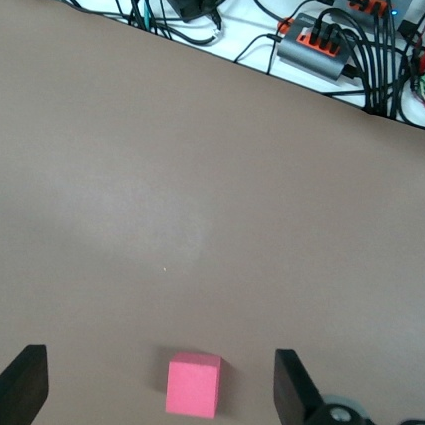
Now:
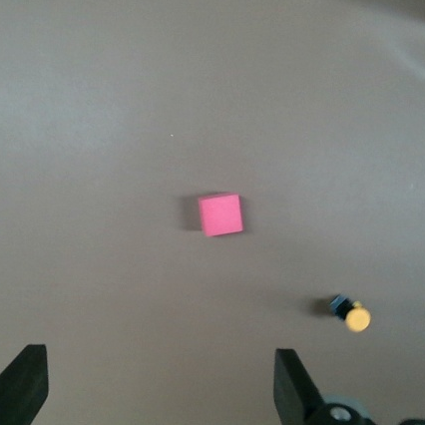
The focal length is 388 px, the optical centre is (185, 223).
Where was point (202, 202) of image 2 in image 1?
[173, 365]
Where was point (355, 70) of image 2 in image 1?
[411, 236]
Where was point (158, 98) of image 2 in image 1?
[157, 225]
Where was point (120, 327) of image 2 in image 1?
out of view
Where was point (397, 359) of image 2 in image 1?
out of view
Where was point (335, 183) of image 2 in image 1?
[366, 380]
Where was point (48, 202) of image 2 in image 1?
[12, 314]
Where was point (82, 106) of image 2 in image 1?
[75, 218]
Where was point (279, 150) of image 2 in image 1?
[293, 317]
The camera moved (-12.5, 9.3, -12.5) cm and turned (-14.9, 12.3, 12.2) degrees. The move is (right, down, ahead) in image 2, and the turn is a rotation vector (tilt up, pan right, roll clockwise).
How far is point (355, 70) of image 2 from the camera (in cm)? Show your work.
In image 1: (411, 236)
Lens distortion: small
Without the rotation = (411, 236) rotated by (14.9, -12.3, -12.2) degrees = (304, 100)
Parallax in x = 304 - 355 = -51 px
Pixels from centre = 304 - 185 = 119 px
Depth = (focal length × move right - pixels from centre × move ahead) / parallax = (388 × (-12.5) - 119 × (-12.5)) / (-51) = (-4850 - (-1487.5)) / (-51) = -3362.5 / (-51) = 65.9 cm
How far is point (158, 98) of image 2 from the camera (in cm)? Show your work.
In image 1: (157, 225)
Lens distortion: small
Without the rotation = (157, 225) rotated by (14.9, -12.3, -12.2) degrees = (58, 136)
Parallax in x = 58 - 158 = -100 px
Pixels from centre = 58 - 185 = -127 px
Depth = (focal length × move right - pixels from centre × move ahead) / parallax = (388 × (-12.5) - (-127) × (-12.5)) / (-100) = (-4850 - 1587.5) / (-100) = -6437.5 / (-100) = 64.4 cm
